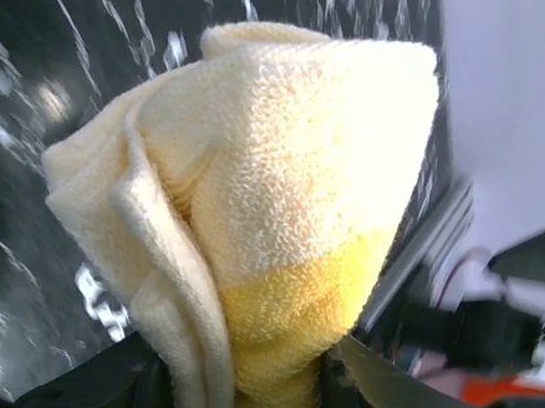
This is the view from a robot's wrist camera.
How much more distant from the viewpoint is the spot at (x=534, y=168) than the spot at (x=31, y=254)?
a. 97.5 cm
b. 50.3 cm
Answer: b
Checking: how far is the spot at (x=366, y=100) from my camera right now?
a. 3.1 cm
b. 8.6 cm
c. 5.1 cm
d. 14.2 cm
Answer: b
Give the depth of the spot at (x=307, y=376) relative to the camera.
a. 20.2 cm
b. 40.6 cm
c. 81.5 cm
d. 10.1 cm
Answer: d
What's the range from the camera to the spot at (x=335, y=361)?
a. 9.2 cm
b. 5.3 cm
Answer: a
distance from camera to the spot at (x=107, y=255)?
a. 4.1 cm
b. 8.7 cm
Answer: b
